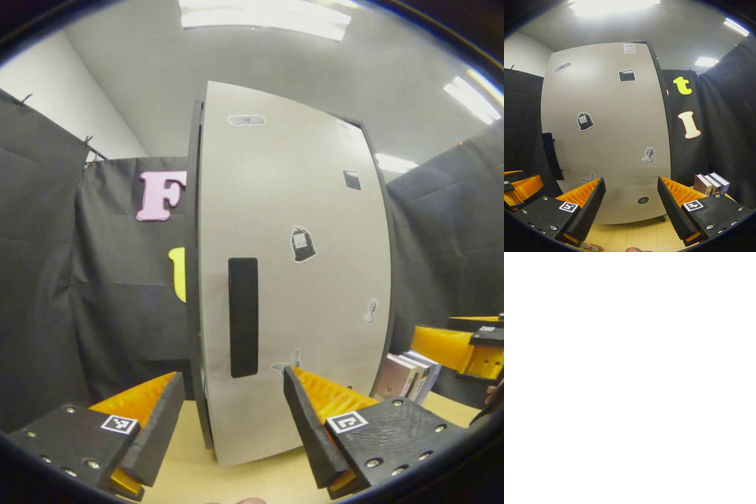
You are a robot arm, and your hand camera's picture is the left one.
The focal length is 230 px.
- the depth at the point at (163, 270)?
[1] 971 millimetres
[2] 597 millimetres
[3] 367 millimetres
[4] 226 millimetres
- 1
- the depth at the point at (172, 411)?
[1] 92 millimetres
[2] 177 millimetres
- 1
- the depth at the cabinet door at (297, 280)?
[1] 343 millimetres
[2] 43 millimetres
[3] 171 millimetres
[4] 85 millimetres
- 1
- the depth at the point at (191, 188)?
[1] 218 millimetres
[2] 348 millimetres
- 2
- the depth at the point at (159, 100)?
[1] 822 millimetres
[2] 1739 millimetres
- 2
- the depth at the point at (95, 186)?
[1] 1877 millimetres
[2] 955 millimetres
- 2
